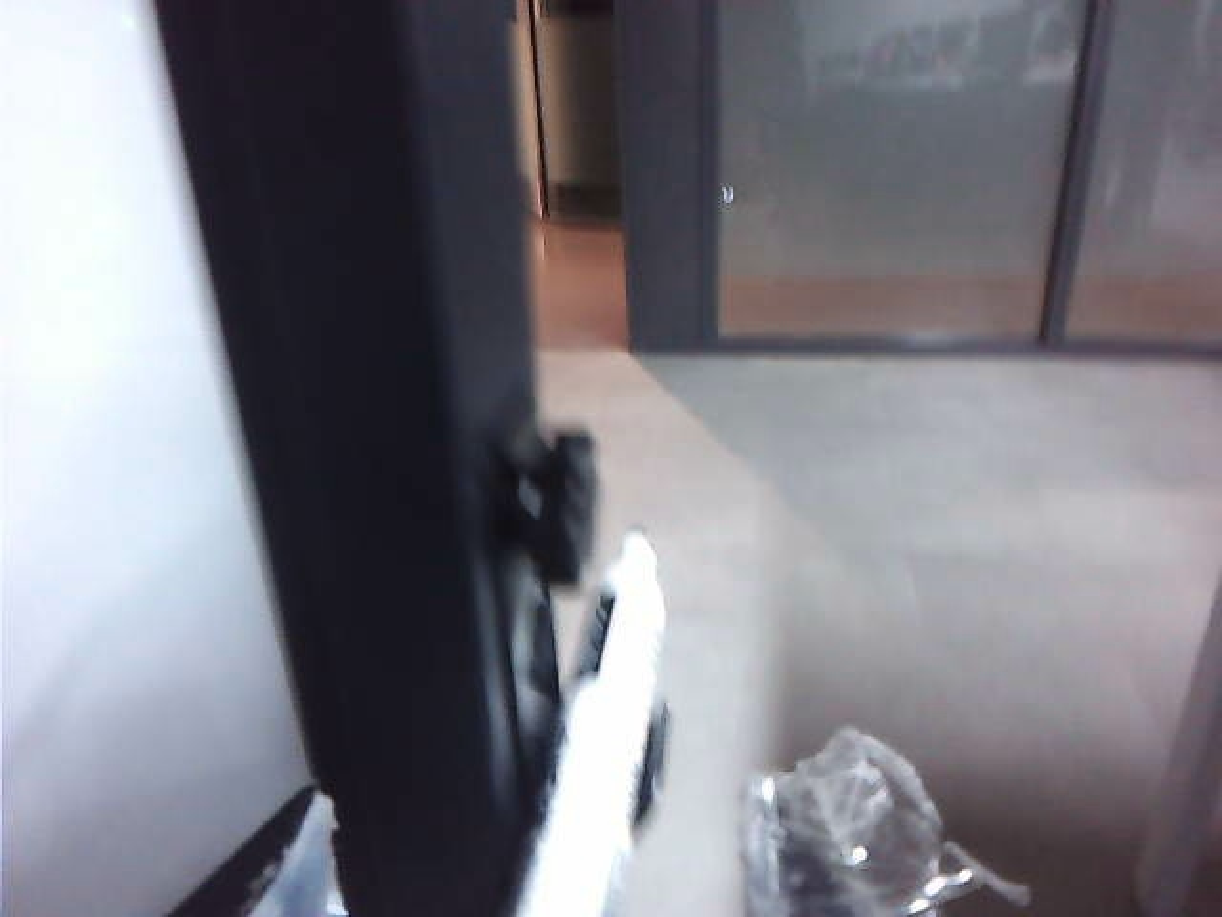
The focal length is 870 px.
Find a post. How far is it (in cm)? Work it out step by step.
Location: (363, 384)
Endpoints: (252, 473), (535, 419)
Size in the image = sqrt((535 - 252)**2 + (473 - 419)**2) = 288 px
Actual size ~ 3.6 cm
Depth = focal length * actual size / size in the image = 870 * 3.6 / 288 = 10.9 cm
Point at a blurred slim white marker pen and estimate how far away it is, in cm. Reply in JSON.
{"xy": [608, 726], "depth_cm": 14.0}
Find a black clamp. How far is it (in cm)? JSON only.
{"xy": [552, 501], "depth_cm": 11.4}
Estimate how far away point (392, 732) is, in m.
0.121
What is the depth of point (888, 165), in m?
2.623
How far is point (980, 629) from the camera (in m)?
1.530
